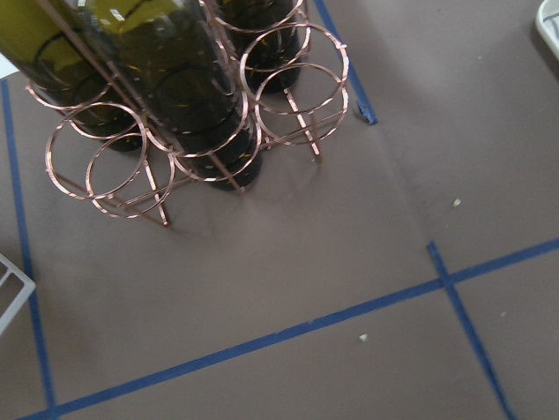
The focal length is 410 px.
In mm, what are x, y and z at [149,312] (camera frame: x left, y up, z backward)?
(130, -102, -409)

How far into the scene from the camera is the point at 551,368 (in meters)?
0.35

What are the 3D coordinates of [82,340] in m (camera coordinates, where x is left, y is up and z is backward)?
(0.197, -0.130, -0.410)

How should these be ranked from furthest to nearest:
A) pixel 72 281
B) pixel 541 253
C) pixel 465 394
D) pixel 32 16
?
pixel 72 281, pixel 541 253, pixel 465 394, pixel 32 16

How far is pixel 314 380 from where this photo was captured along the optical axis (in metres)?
0.37

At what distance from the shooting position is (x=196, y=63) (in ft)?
0.89

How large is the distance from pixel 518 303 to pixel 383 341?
127 mm

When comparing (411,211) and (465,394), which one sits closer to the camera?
(465,394)

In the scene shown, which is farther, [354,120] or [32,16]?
[354,120]

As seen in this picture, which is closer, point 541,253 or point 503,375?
point 503,375

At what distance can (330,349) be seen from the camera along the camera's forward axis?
37.9cm

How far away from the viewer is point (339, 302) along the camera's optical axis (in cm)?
38.9

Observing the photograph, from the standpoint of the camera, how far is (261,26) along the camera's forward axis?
14.25 inches

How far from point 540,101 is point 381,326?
0.28 metres

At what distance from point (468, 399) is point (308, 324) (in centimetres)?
15.2

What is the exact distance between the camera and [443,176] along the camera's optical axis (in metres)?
0.41

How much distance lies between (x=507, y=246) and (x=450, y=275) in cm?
6.0

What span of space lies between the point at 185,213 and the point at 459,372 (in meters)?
0.30

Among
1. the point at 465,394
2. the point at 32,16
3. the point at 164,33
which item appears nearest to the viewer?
the point at 164,33

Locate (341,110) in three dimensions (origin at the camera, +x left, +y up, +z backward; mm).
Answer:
(-66, 105, -433)

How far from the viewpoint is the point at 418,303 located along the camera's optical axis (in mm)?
380

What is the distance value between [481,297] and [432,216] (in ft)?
0.28

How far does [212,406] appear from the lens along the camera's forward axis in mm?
379
